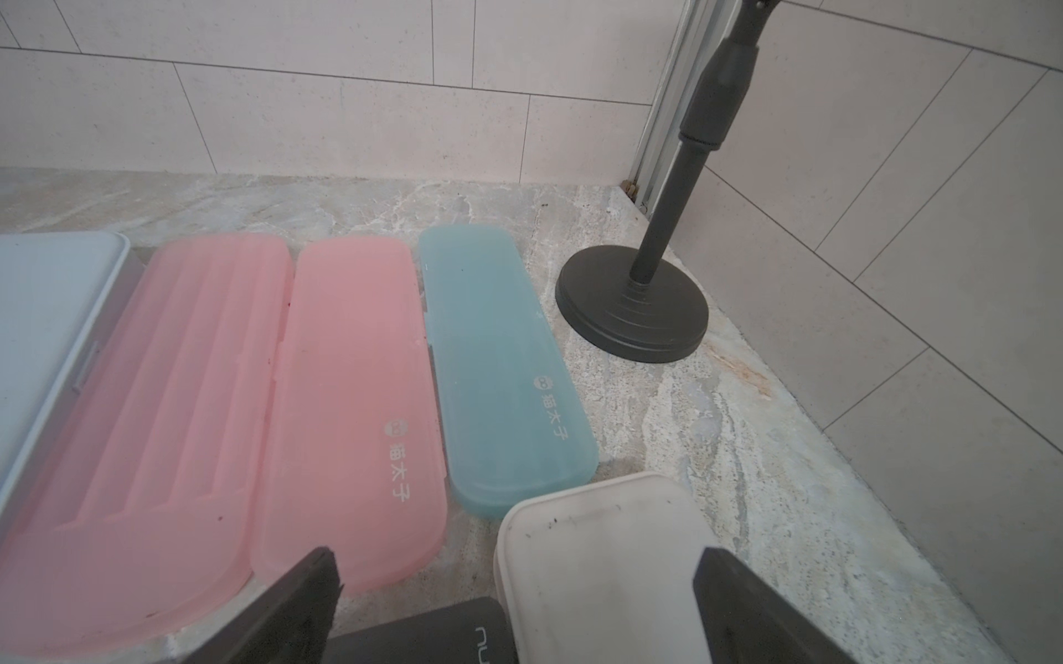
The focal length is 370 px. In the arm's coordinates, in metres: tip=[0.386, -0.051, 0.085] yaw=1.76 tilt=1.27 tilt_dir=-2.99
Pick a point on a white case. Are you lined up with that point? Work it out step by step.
White case: at (597, 563)
Going straight down, the gripper lands at: (501, 619)
Gap right in the image ~ 0.040 m
Gap up in the image ~ 0.021 m
Image right, in the arm's axes = (cos(yaw), sin(yaw)) = (cos(1.76), sin(1.76)) = (-0.188, 0.982)
Image up, in the arm's axes = (-sin(yaw), cos(yaw)) = (-0.982, -0.188)
Move = gap right * image right + gap up * image up = 0.040 * (-0.188, 0.982) + 0.021 * (-0.982, -0.188) = (-0.028, 0.035) m
Target = tip + move = (0.386, -0.051) + (-0.028, 0.035) = (0.358, -0.016) m
Length of the move = sqrt((-0.028)**2 + 0.035**2) = 0.045 m
Lined up (within 0.02 m)? 0.045 >= 0.02, so no
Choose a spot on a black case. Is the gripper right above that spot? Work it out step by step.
Black case: at (426, 632)
Going straight down, the gripper lands at: (501, 619)
Gap right in the image ~ -0.025 m
Gap up in the image ~ -0.005 m
Image right, in the arm's axes = (cos(yaw), sin(yaw)) = (cos(1.76), sin(1.76)) = (-0.188, 0.982)
Image up, in the arm's axes = (-sin(yaw), cos(yaw)) = (-0.982, -0.188)
Move = gap right * image right + gap up * image up = -0.025 * (-0.188, 0.982) + (-0.005) * (-0.982, -0.188) = (0.010, -0.024) m
Target = tip + move = (0.386, -0.051) + (0.010, -0.024) = (0.396, -0.075) m
Length of the move = sqrt(0.010**2 + (-0.024)**2) = 0.026 m
Lined up (within 0.02 m)? 0.026 >= 0.02, so no
